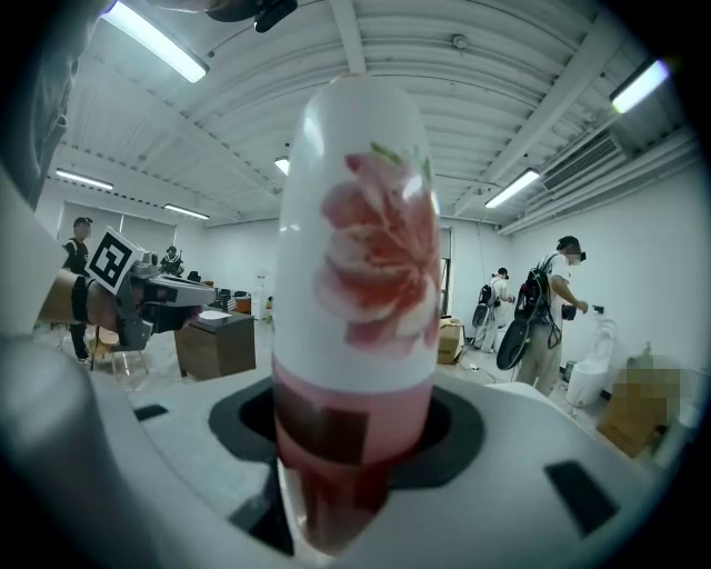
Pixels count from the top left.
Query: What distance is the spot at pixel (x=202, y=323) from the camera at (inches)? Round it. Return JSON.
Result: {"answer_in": 43}
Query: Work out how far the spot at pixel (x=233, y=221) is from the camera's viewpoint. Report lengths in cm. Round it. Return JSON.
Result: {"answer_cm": 401}
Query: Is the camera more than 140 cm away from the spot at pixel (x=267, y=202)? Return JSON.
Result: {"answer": true}
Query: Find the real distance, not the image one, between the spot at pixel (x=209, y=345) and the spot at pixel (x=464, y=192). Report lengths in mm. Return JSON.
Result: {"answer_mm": 4025}
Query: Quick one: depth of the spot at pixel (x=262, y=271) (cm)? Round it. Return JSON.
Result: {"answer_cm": 395}
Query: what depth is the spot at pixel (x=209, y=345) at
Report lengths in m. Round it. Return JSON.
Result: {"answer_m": 1.09}
